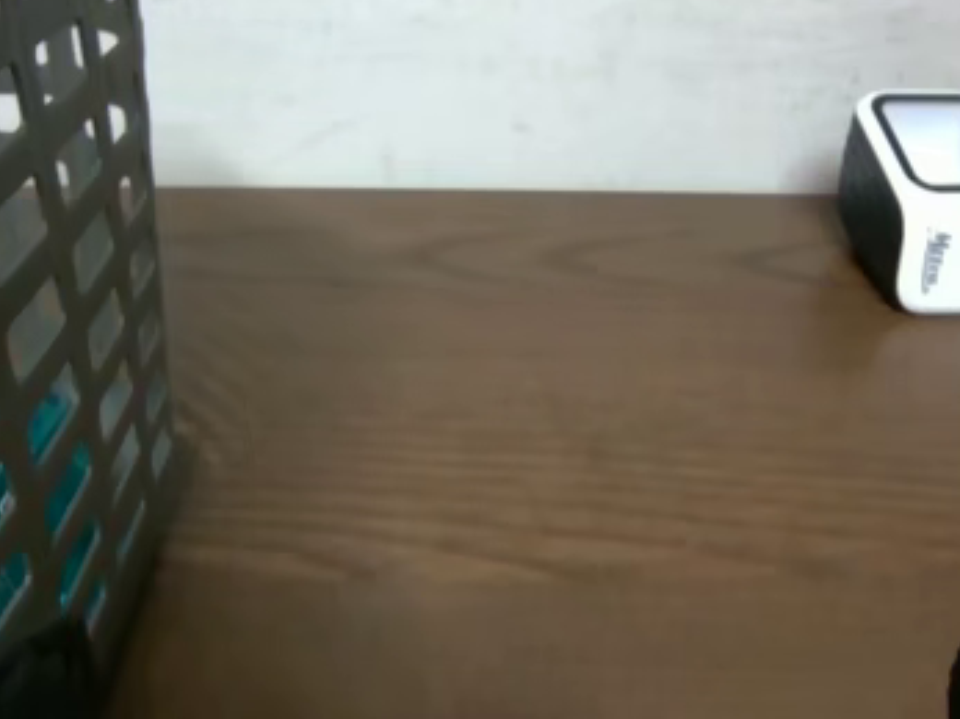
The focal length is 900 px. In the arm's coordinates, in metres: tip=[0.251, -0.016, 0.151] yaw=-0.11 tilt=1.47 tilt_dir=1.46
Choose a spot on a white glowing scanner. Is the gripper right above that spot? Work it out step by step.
White glowing scanner: at (947, 203)
Going straight down, the gripper lands: below the image
Gap right in the image ≈ 0.222 m
Gap up in the image ≈ 0.361 m
Image right, in the arm's axes = (cos(yaw), sin(yaw)) = (cos(-0.11), sin(-0.11)) = (0.994, -0.110)
Image up, in the arm's axes = (-sin(yaw), cos(yaw)) = (0.110, 0.994)
Move = gap right × image right + gap up × image up = 0.222 × (0.994, -0.110) + 0.361 × (0.110, 0.994) = (0.260, 0.334) m
New position = tip + move = (0.251, -0.016) + (0.260, 0.334) = (0.511, 0.318) m
Distance to move = √(0.260² + 0.334²) = 0.423 m
Lined up (within 0.02 m)? 0.423 ≥ 0.02, so no
